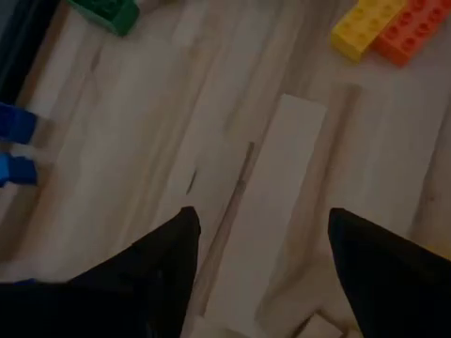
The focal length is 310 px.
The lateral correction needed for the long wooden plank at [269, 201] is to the right.
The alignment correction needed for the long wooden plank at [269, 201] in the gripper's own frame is 0.014 m to the right and 0.057 m down.
